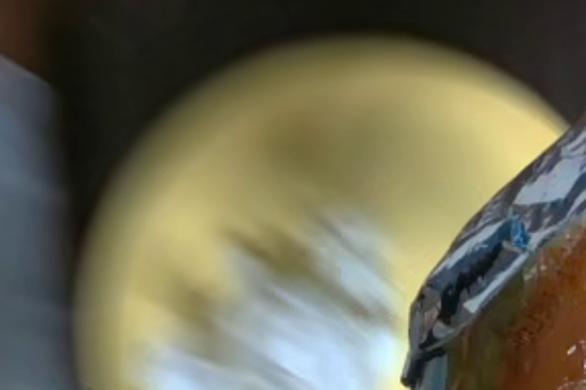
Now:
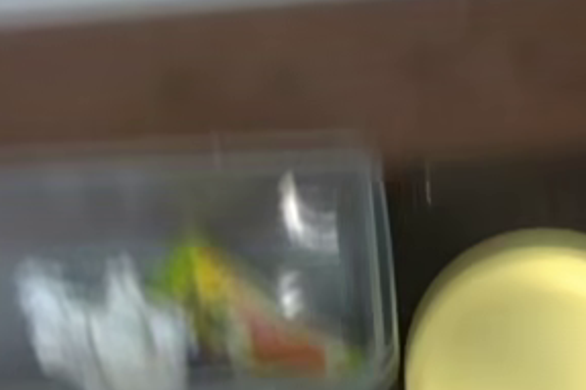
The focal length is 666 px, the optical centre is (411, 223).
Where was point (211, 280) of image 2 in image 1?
out of view
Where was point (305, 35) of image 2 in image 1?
out of view
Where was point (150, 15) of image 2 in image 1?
out of view
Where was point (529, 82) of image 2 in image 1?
out of view
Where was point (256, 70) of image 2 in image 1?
out of view
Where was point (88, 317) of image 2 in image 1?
out of view
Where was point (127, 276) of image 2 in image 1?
out of view
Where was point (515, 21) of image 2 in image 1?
out of view
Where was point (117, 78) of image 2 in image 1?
out of view
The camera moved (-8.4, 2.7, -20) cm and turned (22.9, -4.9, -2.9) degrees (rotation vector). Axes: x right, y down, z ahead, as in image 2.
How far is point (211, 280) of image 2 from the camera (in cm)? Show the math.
Match in image 1: out of view, so can't triangulate
Depth by eye ≈ 40.4 cm
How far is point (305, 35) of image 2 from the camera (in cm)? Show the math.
Match in image 1: out of view, so can't triangulate
Depth by eye ≈ 55.1 cm
